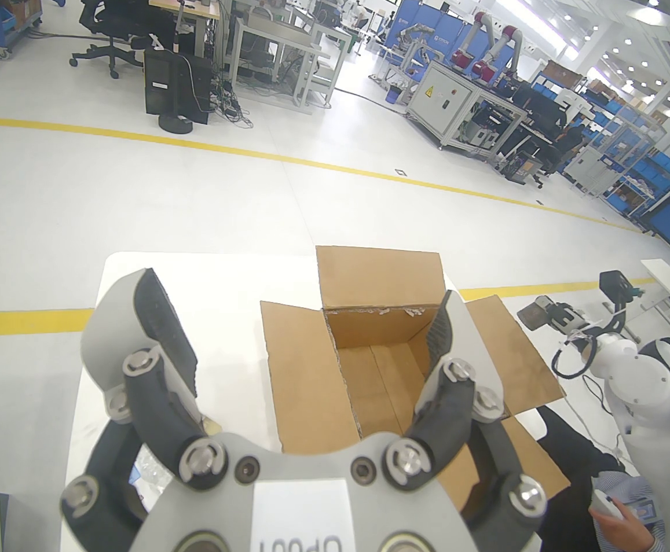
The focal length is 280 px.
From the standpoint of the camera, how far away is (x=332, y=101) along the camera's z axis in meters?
3.842

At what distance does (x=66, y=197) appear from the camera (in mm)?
1276

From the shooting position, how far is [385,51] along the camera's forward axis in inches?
237.67

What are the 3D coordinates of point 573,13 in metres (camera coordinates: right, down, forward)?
(5.489, -5.989, 5.887)

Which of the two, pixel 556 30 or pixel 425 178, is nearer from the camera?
pixel 425 178

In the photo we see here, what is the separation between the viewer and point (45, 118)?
155.3 cm

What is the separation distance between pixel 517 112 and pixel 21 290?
18.537 ft

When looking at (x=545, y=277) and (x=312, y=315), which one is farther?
(x=545, y=277)

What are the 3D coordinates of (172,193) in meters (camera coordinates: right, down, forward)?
(-0.985, -0.503, 1.595)

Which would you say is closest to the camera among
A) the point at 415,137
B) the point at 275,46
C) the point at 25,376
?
the point at 25,376

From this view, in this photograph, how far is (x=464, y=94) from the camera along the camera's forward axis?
388.0 cm

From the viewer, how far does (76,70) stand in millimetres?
2030

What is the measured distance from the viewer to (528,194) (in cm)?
459.2

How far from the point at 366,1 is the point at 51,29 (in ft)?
20.309

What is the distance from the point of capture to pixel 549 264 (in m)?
3.089

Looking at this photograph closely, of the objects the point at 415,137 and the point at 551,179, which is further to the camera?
the point at 551,179

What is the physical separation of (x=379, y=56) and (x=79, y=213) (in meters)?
7.167

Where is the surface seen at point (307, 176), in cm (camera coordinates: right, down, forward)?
(-23.3, -82.8, 229.9)

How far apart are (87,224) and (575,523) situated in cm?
208.0

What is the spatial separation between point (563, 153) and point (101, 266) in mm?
6240

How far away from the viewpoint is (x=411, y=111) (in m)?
4.633

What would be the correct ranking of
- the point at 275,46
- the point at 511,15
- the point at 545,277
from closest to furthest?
1. the point at 545,277
2. the point at 275,46
3. the point at 511,15

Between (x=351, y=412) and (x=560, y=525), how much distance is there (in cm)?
74.2
